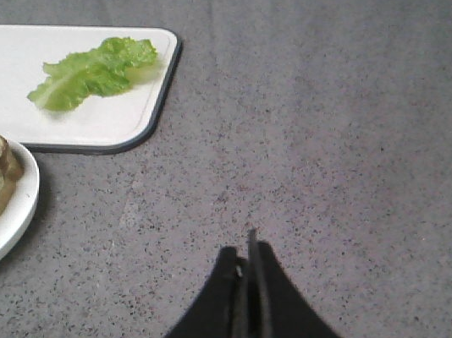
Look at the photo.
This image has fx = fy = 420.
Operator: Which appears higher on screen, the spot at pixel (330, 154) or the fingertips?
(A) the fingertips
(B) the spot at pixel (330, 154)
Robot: B
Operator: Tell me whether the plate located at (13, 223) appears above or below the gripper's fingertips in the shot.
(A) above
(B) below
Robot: A
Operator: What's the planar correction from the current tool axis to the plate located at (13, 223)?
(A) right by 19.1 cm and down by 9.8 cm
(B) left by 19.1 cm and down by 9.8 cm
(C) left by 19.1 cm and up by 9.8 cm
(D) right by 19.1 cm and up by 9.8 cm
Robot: B
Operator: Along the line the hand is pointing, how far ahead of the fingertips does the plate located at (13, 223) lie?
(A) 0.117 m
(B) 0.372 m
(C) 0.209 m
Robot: C
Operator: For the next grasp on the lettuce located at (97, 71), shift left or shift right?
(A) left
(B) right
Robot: A
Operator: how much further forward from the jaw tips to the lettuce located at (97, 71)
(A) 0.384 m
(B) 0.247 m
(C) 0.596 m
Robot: A
